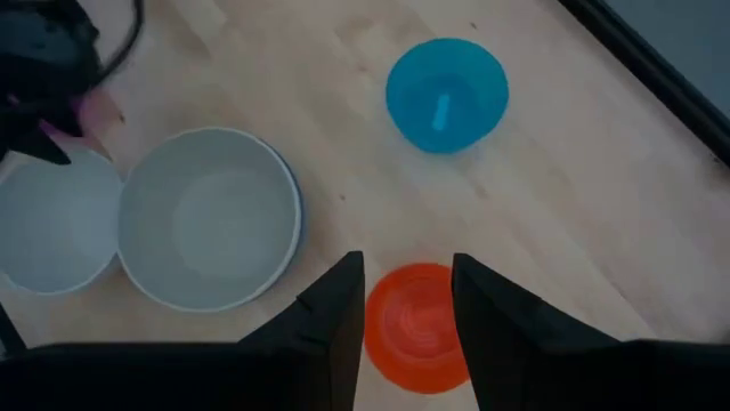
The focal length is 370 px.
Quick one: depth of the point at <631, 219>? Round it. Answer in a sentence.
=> The depth of the point at <631, 219> is 15 in.
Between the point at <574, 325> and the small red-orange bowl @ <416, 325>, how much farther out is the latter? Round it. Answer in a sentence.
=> With the point at <574, 325> set to zero depth, the small red-orange bowl @ <416, 325> sits at 12 in.
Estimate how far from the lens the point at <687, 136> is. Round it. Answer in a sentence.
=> The depth of the point at <687, 136> is 15 in.
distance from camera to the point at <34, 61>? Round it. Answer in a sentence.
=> The distance between the camera and the point at <34, 61> comes out to 11 in.
